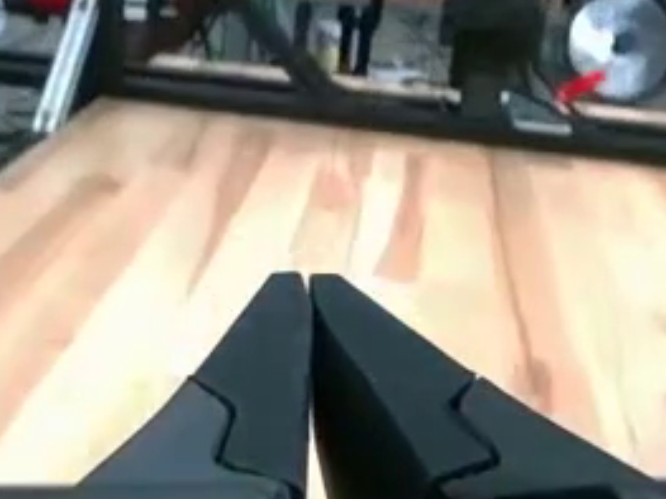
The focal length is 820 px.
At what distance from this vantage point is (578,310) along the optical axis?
20.09 inches

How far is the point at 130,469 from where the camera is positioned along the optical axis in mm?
60

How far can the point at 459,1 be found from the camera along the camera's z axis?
0.709 meters

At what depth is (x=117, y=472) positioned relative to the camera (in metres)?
0.060

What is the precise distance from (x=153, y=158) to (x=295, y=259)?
19.3 cm

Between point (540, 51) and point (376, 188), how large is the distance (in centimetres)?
24.0

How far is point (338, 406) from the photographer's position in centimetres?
8.8

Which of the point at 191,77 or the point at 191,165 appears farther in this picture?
the point at 191,77

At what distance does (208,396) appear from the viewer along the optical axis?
0.235ft

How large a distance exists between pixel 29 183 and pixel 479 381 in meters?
0.569

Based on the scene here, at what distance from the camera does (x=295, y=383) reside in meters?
0.075

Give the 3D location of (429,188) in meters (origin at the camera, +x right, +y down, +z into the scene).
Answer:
(0.074, -0.049, 0.660)

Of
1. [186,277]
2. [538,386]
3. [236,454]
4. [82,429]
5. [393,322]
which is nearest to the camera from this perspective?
[236,454]

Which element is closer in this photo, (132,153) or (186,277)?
(186,277)

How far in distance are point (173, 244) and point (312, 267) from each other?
0.300 ft

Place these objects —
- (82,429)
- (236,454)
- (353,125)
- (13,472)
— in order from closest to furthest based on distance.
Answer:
(236,454)
(13,472)
(82,429)
(353,125)

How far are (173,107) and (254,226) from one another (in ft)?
0.868

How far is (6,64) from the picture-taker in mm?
794

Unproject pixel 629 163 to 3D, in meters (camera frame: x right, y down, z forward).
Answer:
(0.262, -0.079, 0.762)

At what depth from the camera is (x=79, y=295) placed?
46.3 cm

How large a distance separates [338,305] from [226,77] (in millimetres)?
758

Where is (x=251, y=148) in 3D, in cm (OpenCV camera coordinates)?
(-7.1, -8.8, 70.6)

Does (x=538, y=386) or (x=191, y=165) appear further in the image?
(x=191, y=165)
